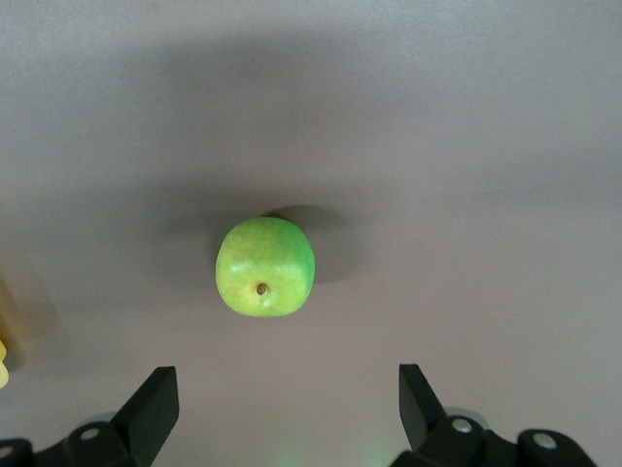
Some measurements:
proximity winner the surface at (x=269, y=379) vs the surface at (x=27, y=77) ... surface at (x=27, y=77)
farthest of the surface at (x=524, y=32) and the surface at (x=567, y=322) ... surface at (x=567, y=322)
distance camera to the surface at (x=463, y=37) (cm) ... 25.4
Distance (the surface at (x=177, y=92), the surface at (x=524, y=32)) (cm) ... 24.8
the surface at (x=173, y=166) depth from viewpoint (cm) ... 31.1
